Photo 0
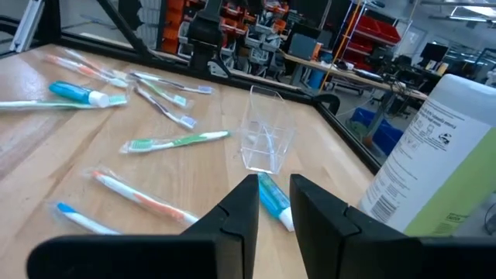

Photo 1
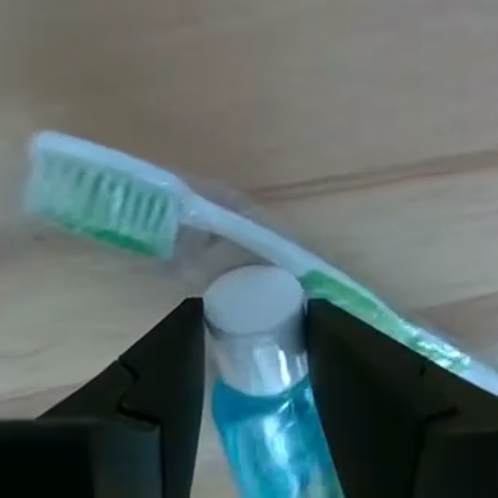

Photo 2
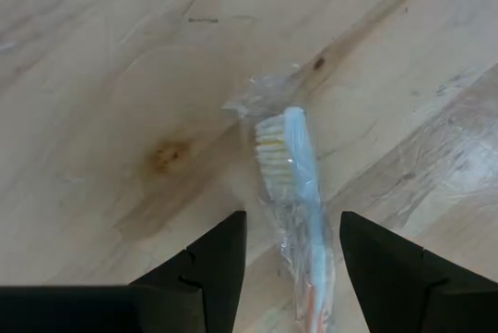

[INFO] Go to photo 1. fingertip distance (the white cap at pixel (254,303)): 0.008m
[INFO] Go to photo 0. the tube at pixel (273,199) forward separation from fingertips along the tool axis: 0.173m
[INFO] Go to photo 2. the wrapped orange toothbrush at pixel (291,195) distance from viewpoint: 0.100m
